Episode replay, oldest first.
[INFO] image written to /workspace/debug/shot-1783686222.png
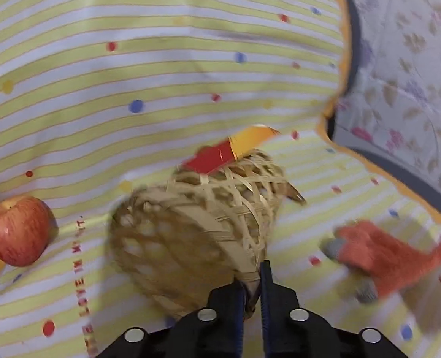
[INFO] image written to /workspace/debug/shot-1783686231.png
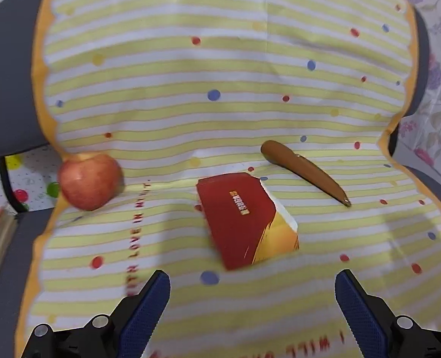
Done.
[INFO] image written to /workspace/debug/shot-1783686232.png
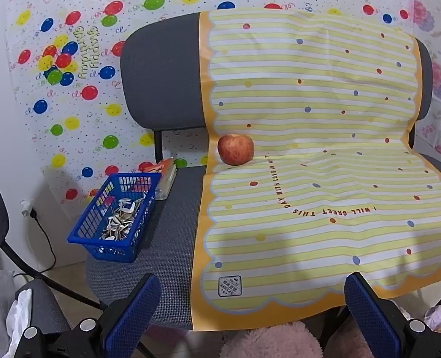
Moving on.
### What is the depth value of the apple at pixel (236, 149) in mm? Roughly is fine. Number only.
487

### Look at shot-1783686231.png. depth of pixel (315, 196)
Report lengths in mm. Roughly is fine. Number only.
271

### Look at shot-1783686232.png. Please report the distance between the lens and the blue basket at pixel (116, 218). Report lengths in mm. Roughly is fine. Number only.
364

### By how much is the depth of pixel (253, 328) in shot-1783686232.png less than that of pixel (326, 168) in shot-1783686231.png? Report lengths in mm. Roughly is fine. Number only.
92

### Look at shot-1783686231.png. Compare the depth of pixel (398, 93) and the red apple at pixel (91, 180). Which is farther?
pixel (398, 93)

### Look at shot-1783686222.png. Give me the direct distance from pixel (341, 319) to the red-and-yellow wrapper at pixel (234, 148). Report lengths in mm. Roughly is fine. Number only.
147

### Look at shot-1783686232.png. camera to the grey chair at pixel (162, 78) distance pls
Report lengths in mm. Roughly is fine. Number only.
480

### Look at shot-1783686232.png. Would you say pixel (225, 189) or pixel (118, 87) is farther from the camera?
pixel (118, 87)

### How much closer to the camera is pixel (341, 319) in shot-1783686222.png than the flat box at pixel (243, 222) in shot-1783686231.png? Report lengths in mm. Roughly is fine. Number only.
85

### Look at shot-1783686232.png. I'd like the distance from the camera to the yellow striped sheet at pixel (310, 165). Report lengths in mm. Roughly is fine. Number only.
484

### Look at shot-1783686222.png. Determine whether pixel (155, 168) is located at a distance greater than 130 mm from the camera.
yes

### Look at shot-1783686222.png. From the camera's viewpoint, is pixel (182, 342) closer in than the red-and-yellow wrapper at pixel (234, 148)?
yes

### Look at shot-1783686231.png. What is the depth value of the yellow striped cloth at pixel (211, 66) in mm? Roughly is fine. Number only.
244

